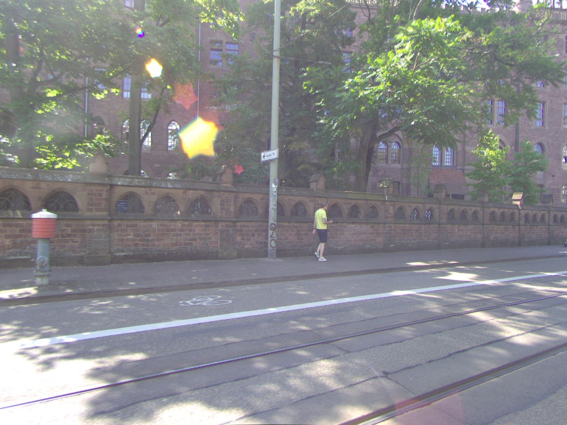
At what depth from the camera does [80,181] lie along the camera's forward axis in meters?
8.45

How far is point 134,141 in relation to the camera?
52.1 feet

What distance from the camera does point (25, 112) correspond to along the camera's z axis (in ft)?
33.0

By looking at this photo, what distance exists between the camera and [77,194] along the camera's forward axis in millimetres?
8471

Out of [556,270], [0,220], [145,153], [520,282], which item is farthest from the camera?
[145,153]

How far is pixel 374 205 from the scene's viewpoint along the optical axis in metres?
14.1

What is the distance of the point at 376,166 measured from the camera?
105 feet

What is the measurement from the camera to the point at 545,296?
6.77 metres

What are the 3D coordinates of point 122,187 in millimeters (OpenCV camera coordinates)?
(-4209, -614, 8970)

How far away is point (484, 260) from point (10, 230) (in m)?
14.4

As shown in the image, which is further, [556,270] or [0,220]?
[556,270]

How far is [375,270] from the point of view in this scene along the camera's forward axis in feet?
32.4

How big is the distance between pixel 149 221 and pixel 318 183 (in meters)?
5.84

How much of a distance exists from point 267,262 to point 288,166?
11496 millimetres

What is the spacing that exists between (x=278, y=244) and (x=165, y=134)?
65.1ft

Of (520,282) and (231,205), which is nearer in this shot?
(520,282)

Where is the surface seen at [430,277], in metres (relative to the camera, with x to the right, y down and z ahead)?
(3.61, 1.55, 8.71)

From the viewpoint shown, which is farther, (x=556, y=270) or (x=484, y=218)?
(x=484, y=218)

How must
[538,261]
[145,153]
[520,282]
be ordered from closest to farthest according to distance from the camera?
[520,282] < [538,261] < [145,153]

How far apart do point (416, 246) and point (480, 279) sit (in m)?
6.73

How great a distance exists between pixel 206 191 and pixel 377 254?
6398 mm

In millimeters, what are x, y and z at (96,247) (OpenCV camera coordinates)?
(-4676, 823, 8550)

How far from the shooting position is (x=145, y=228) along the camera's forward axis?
927 centimetres
